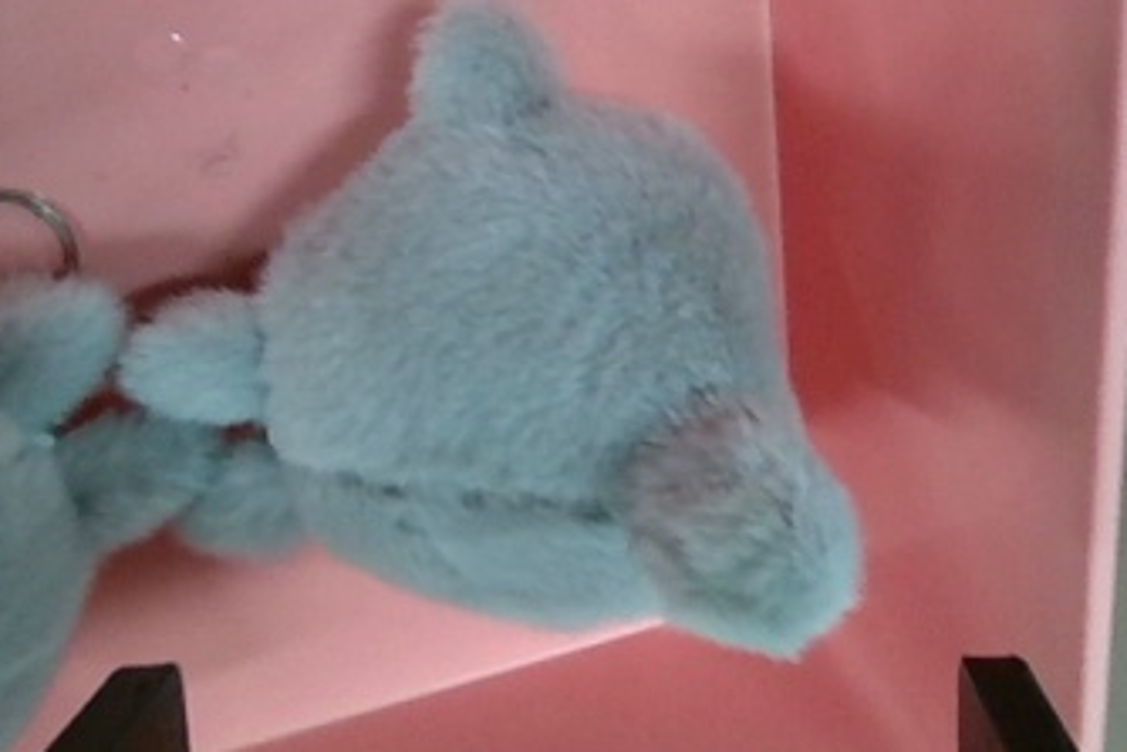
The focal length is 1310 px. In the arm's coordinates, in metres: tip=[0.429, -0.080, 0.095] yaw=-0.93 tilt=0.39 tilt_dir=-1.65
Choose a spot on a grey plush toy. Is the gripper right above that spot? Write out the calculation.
Grey plush toy: at (531, 376)
Spot straight below the gripper: (513, 524)
Error right in the picture ≈ 0.004 m
Error up in the picture ≈ 0.024 m
Picture right, in the arm's axes = (cos(yaw), sin(yaw)) = (cos(-0.93), sin(-0.93)) = (0.598, -0.802)
Picture up, in the arm's axes = (-sin(yaw), cos(yaw)) = (0.802, 0.598)
Move = error right × picture right + error up × picture up = 0.004 × (0.598, -0.802) + 0.024 × (0.802, 0.598) = (0.022, 0.011) m
New position = tip + move = (0.429, -0.080) + (0.022, 0.011) = (0.451, -0.069) m
Distance to move = √(0.022² + 0.011²) = 0.025 m
Lined up (within 0.02 m)? 0.025 ≥ 0.02, so no
